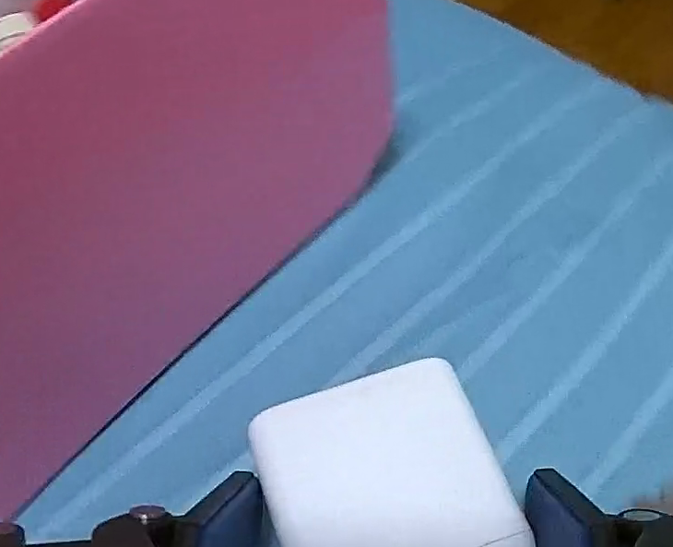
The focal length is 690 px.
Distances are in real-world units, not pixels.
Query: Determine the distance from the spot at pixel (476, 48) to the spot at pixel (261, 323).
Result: Somewhere around 0.177 meters.
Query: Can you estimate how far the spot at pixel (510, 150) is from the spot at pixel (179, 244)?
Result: Roughly 0.142 meters in a straight line.
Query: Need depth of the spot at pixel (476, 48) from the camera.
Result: I'd say 0.300 meters.
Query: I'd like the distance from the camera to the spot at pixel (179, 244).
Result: Close to 0.166 meters.
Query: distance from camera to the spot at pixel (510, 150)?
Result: 0.254 meters or so.
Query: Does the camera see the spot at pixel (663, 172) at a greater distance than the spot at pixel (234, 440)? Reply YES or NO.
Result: YES
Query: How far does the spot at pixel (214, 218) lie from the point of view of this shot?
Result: Its depth is about 0.172 meters.
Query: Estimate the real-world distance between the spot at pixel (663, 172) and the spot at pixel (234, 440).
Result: 0.189 meters
